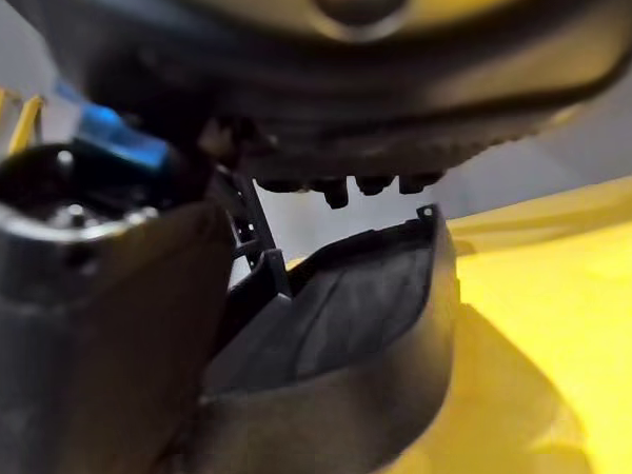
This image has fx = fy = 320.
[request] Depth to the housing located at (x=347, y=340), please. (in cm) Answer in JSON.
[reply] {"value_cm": 17.9}
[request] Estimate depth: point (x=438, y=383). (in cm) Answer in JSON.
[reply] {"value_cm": 9.1}
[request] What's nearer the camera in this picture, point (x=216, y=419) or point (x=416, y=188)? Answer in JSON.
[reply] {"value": "point (x=216, y=419)"}
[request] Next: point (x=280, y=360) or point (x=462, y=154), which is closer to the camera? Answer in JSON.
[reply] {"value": "point (x=462, y=154)"}
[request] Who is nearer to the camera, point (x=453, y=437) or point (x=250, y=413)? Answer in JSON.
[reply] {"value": "point (x=250, y=413)"}
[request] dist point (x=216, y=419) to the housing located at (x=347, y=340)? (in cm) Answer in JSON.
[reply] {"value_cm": 12.0}
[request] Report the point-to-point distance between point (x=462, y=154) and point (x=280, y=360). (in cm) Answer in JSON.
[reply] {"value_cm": 14.5}
